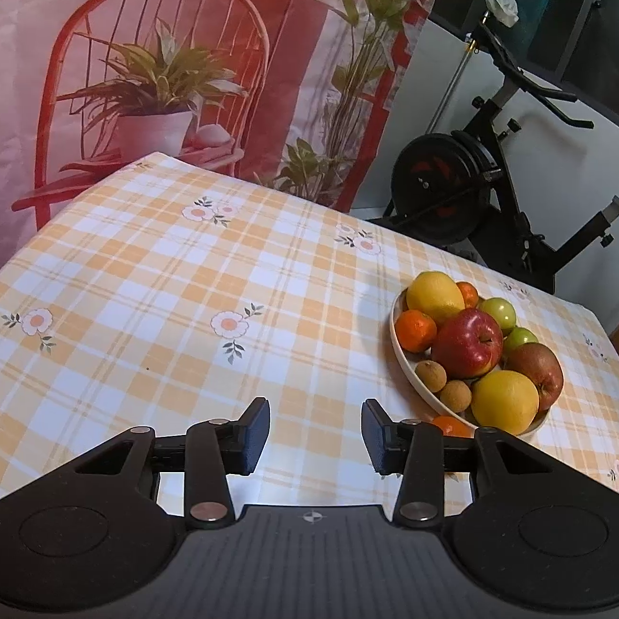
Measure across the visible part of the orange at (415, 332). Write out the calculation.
Actual span ≈ 3.8 cm
Edges: (396, 320), (432, 343)
Apparent span = √((432 - 396)² + (343 - 320)²) = 43 px
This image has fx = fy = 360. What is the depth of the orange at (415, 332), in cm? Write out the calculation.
Depth = focal length · actual span / apparent span = 360 · 3.8 / 43 = 31.8 cm
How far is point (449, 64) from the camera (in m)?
1.229
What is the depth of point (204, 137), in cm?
57.3
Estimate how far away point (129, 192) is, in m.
0.389
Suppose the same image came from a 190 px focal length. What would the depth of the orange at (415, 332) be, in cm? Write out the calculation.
Depth = focal length · actual span / apparent span = 190 · 3.8 / 43 = 16.8 cm
